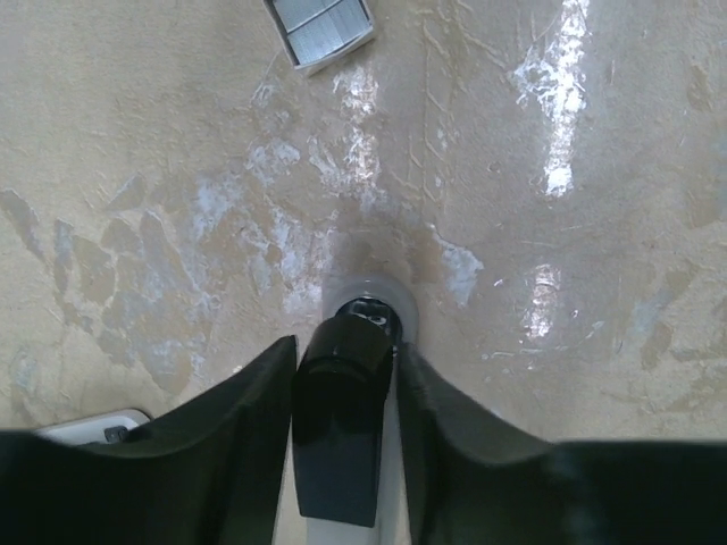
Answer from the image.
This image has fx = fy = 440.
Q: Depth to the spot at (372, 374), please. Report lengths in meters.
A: 0.119
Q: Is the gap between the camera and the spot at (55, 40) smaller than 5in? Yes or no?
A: No
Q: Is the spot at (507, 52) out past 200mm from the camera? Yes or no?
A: No
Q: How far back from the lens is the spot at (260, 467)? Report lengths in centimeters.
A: 9.0
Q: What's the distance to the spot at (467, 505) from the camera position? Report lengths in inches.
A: 2.1
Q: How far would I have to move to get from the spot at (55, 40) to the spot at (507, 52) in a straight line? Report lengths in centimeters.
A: 16.9
